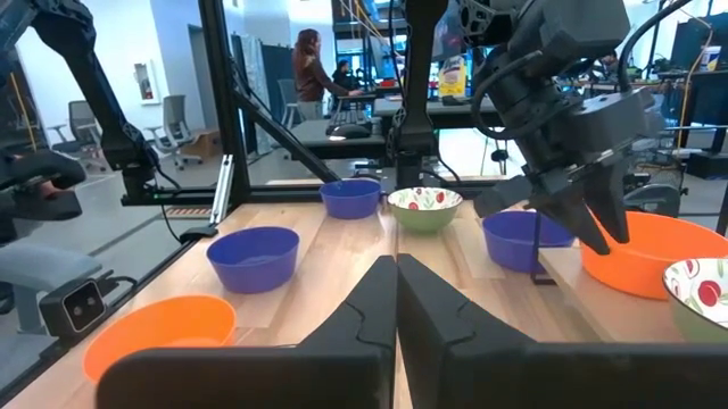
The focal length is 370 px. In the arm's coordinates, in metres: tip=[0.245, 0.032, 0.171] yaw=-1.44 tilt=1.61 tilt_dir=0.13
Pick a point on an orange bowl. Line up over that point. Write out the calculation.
Orange bowl: at (668, 240)
Where the gripper would land: below the picture
Error right in the picture ≈ 0.303 m
Error up in the picture ≈ 0.252 m
Picture right, in the arm's axes = (cos(yaw), sin(yaw)) = (cos(-1.44), sin(-1.44)) = (0.130, -0.991)
Picture up, in the arm's axes = (-sin(yaw), cos(yaw)) = (0.991, 0.130)
Move = error right * picture right + error up * picture up = 0.303 * (0.130, -0.991) + 0.252 * (0.991, 0.130) = (0.289, -0.268) m
New position = tip + move = (0.245, 0.032) + (0.289, -0.268) = (0.534, -0.236) m
Distance to move = sqrt(0.289^2 + (-0.268)^2) = 0.394 m
Lined up to begin with (within 0.02 m)? 0.394 >= 0.02, so no
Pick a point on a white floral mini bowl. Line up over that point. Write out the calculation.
White floral mini bowl: at (696, 277)
Where the gripper would land: below the picture
Error right in the picture ≈ 0.234 m
Error up in the picture ≈ 0.143 m
Picture right, in the arm's axes = (cos(yaw), sin(yaw)) = (cos(-1.44), sin(-1.44)) = (0.130, -0.991)
Picture up, in the arm's axes = (-sin(yaw), cos(yaw)) = (0.991, 0.130)
Move = error right * picture right + error up * picture up = 0.234 * (0.130, -0.991) + 0.143 * (0.991, 0.130) = (0.172, -0.213) m
New position = tip + move = (0.245, 0.032) + (0.172, -0.213) = (0.417, -0.181) m
Distance to move = sqrt(0.172^2 + (-0.213)^2) = 0.274 m
Lined up to begin with (within 0.02 m)? 0.274 >= 0.02, so no
